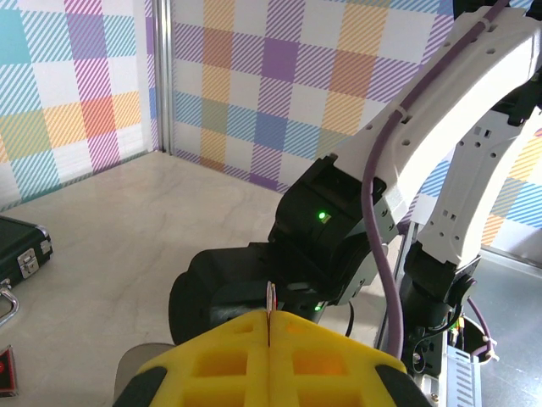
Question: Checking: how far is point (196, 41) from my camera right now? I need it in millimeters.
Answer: 868mm

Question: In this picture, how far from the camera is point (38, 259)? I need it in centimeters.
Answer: 51cm

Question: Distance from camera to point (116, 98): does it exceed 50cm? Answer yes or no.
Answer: Yes

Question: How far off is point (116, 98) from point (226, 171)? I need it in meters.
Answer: 0.35m

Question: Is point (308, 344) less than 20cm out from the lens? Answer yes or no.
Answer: Yes

